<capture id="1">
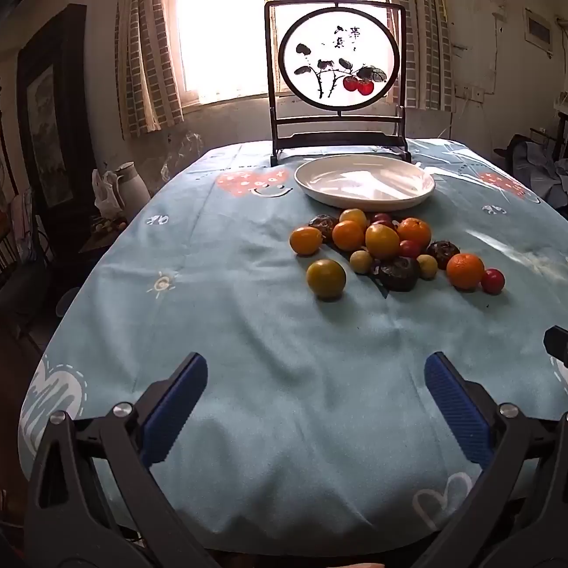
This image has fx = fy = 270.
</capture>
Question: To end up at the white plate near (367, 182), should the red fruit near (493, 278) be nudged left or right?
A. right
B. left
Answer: B

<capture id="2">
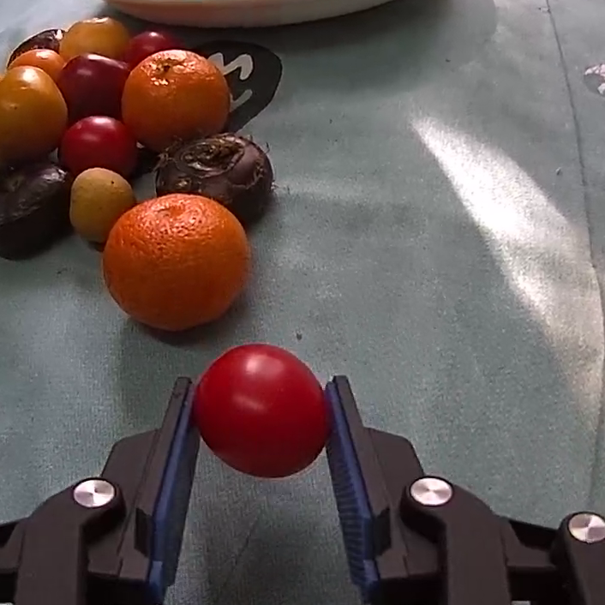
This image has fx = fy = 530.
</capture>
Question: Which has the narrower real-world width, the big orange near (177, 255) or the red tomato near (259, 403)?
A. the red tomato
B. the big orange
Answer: A

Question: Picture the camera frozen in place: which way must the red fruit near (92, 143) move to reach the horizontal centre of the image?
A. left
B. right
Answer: B

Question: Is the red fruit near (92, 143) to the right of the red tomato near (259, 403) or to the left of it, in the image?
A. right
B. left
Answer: B

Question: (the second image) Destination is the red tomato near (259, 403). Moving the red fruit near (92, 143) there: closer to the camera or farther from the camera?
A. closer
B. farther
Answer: A

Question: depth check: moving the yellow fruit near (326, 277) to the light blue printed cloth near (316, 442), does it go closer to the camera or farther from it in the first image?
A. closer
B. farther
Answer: A

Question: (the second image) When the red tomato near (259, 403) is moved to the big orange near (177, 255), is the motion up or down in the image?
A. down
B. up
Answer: B

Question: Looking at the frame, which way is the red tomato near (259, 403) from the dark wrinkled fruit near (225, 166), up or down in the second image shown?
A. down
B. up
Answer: A

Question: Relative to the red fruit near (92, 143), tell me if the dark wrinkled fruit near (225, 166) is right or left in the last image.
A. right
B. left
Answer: A

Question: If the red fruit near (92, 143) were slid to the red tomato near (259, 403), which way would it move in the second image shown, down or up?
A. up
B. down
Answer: B

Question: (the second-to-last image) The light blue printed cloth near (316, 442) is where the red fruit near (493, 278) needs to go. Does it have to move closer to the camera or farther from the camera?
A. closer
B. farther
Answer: A

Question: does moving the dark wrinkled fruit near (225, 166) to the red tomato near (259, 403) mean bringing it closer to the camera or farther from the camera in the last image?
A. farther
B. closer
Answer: B

